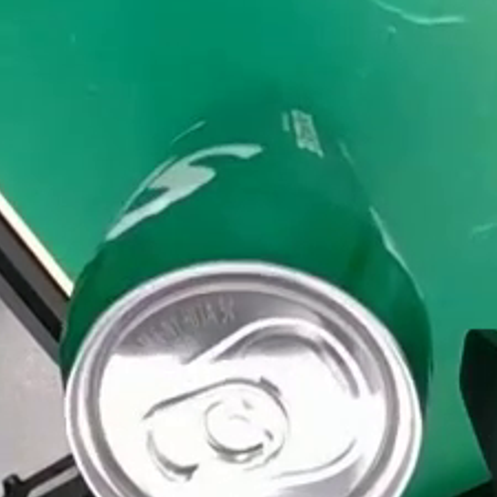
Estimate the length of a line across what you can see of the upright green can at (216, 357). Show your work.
Real size ≈ 5.9 cm
Opposite edges: (69, 430), (403, 265)
Apparent size = √((403 - 69)² + (430 - 265)²) = 373 px
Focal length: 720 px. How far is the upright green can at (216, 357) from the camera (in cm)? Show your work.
Distance = focal length · real size / apparent size = 720 · 5.9 / 373 = 11.4 cm
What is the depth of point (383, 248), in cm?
11.7
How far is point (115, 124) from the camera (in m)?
0.224
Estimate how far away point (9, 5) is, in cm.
21.7
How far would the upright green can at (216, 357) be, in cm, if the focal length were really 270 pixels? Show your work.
Distance = focal length · real size / apparent size = 270 · 5.9 / 373 = 4.3 cm
